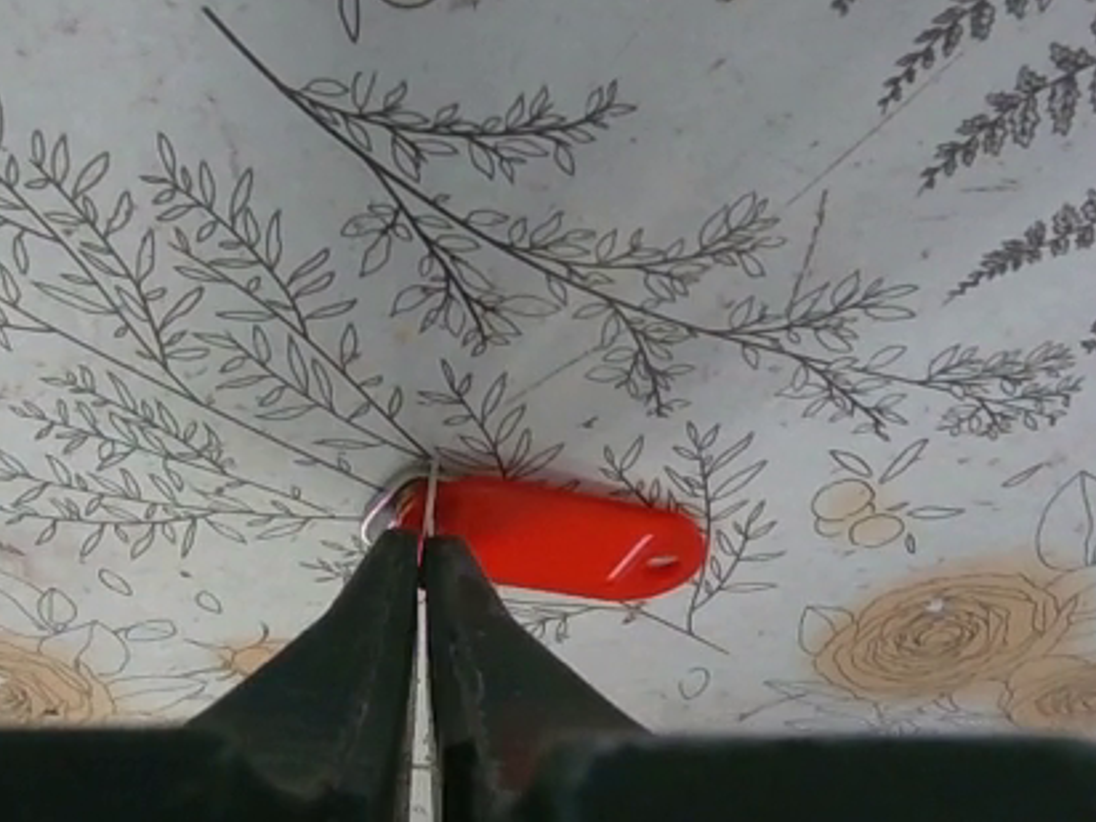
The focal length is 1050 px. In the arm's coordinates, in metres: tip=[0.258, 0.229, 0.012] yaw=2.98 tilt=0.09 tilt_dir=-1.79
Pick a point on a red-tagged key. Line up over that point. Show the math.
Red-tagged key: pixel (538, 538)
Going straight down, the gripper lands at: (422, 509)
Error right in the image: about 0.018 m
Error up in the image: about -0.003 m
Image right, in the arm's axes = (cos(yaw), sin(yaw)) = (cos(2.98), sin(2.98)) = (-0.987, 0.161)
Image up, in the arm's axes = (-sin(yaw), cos(yaw)) = (-0.161, -0.987)
Move = error right * image right + error up * image up = 0.018 * (-0.987, 0.161) + (-0.003) * (-0.161, -0.987) = (-0.017, 0.006) m
Target = tip + move = (0.258, 0.229) + (-0.017, 0.006) = (0.241, 0.235) m
Distance to move = sqrt((-0.017)^2 + 0.006^2) = 0.018 m
Lined up before moving (within 0.02 m)? 0.018 < 0.02, so yes
